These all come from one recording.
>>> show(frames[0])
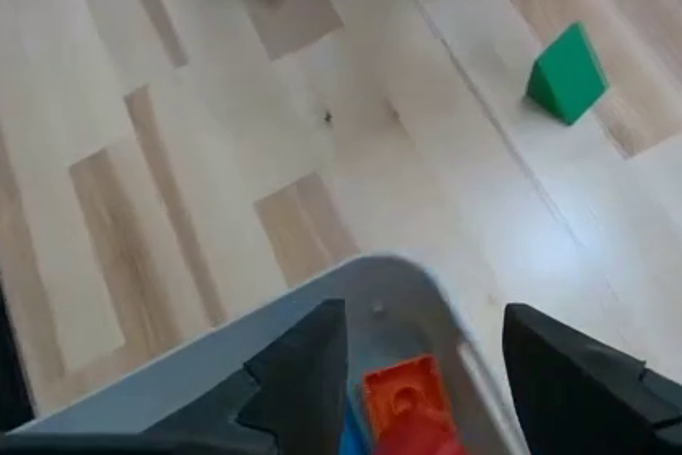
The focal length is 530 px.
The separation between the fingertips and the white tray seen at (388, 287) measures 9.2 centimetres.
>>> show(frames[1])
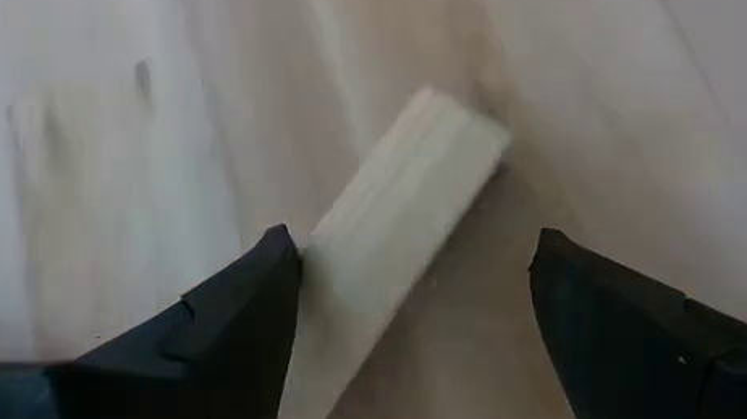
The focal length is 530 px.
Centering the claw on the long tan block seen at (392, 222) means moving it 0.4 centimetres left and 0.7 centimetres up.
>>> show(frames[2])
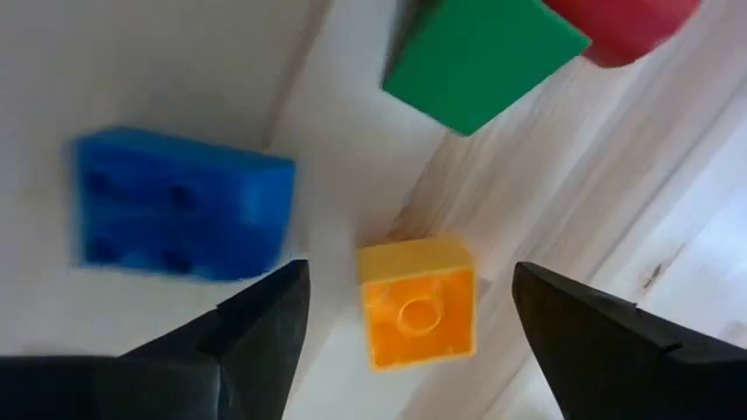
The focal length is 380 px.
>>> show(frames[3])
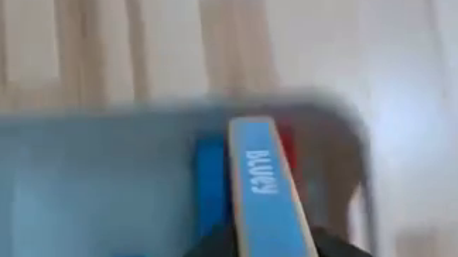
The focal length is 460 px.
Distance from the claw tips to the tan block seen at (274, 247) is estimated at 2.2 centimetres.
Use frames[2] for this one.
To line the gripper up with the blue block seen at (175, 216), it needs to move 5.7 centimetres left.
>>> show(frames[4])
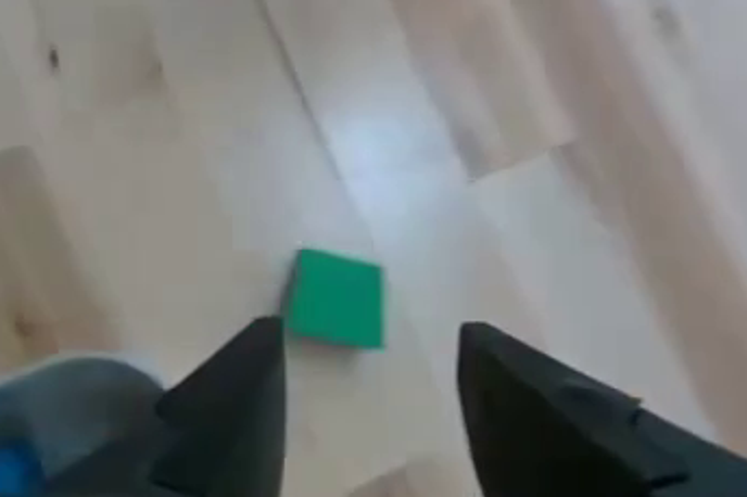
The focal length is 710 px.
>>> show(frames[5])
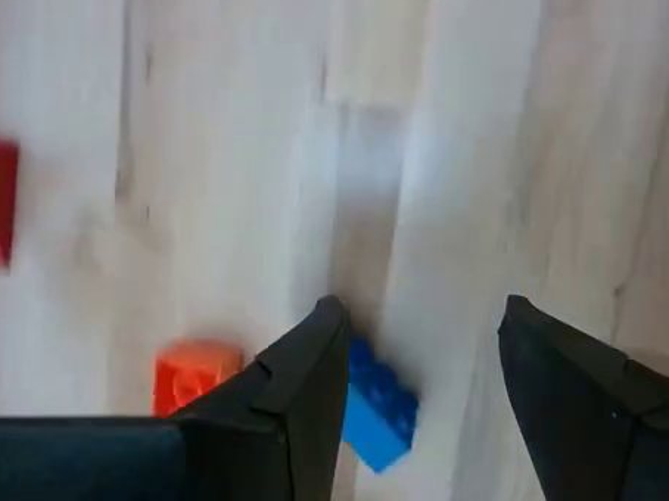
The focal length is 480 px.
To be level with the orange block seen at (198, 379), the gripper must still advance 7.5 centimetres.
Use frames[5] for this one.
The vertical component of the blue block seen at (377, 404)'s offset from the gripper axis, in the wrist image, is 7.1 centimetres down.
